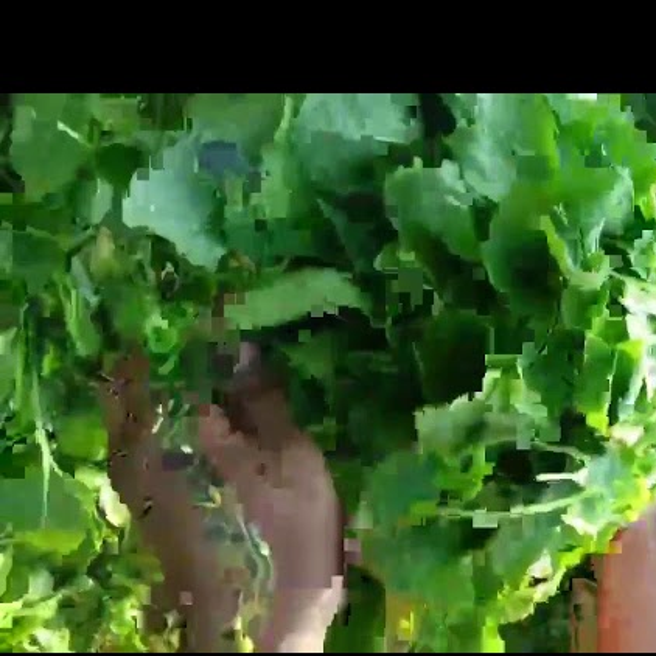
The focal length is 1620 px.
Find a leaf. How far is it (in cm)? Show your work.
Position in the image: (294, 299)
Opposite edges: (224, 314), (355, 286)
Span in pixels = √((355 − 224)² + (314 − 286)²) = 134 px
True span ≈ 6.0 cm
Distance = focal length × true span ÷ span in pixels = 1620 × 6.0 ÷ 134 = 72.5 cm
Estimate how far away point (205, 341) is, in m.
0.772
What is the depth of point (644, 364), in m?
0.716
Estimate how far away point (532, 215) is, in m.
0.695
